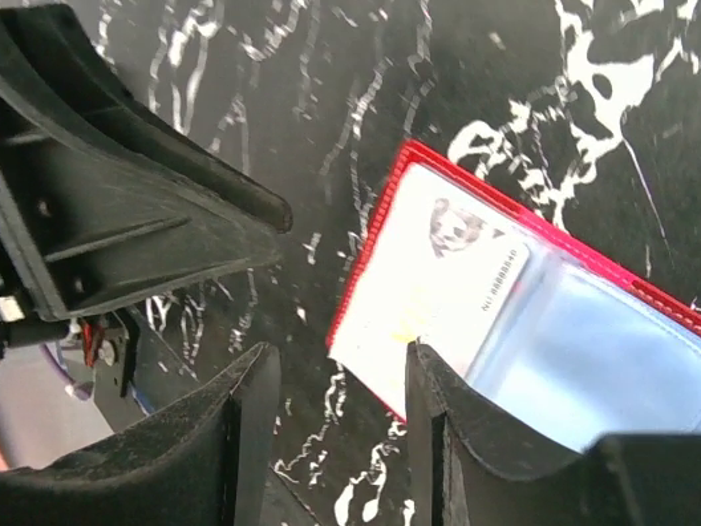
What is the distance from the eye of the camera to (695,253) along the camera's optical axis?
0.525 ft

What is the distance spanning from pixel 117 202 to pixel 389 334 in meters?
0.115

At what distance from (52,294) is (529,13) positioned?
187mm

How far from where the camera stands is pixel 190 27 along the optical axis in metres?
0.334

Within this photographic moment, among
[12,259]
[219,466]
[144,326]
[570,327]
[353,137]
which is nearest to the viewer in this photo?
[219,466]

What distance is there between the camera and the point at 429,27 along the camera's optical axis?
21.8 cm

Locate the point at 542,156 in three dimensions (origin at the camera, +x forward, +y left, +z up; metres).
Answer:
(0.190, -0.064, 0.035)

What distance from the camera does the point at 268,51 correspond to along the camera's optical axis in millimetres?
286

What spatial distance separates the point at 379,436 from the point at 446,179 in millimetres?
120

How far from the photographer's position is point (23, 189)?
0.629 feet

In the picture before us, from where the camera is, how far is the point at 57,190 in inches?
7.90

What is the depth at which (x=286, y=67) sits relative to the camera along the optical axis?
278 mm

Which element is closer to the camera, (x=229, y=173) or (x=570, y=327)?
(x=570, y=327)

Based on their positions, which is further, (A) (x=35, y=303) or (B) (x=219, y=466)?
(A) (x=35, y=303)

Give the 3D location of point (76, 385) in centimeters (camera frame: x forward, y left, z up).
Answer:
(52.8, 25.0, -11.3)

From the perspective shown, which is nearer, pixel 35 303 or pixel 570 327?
pixel 570 327

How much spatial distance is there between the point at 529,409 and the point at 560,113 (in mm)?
98

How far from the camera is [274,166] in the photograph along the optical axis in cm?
29.2

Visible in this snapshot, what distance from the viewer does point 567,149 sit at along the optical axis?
18.4cm

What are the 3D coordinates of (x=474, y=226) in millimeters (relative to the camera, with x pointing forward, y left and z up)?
(204, -44, 13)

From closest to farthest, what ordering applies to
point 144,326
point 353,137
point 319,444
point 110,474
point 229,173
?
point 110,474, point 229,173, point 353,137, point 319,444, point 144,326

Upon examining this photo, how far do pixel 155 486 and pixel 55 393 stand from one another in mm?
599

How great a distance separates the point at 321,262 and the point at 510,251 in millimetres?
104
